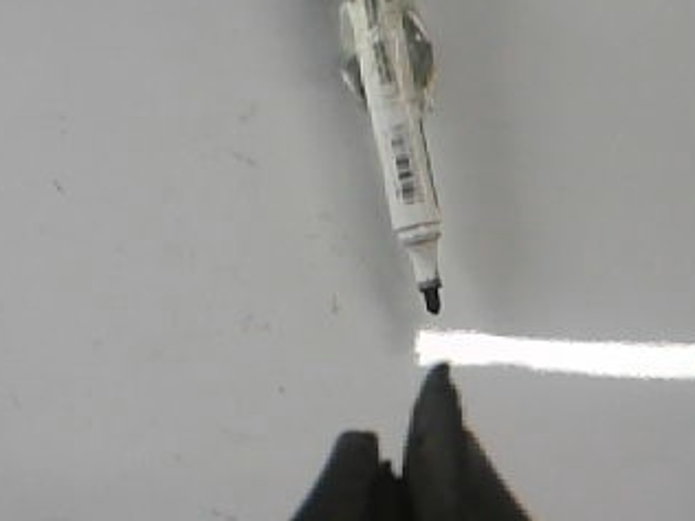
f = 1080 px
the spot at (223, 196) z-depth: 34.2 cm
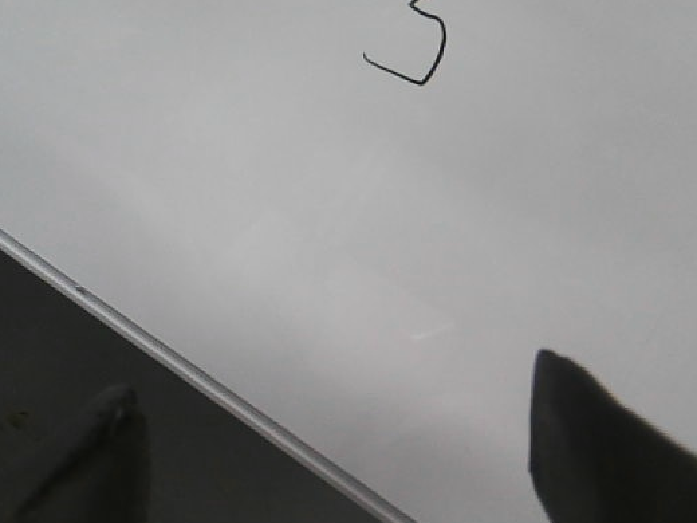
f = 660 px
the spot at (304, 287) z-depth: 42.4 cm
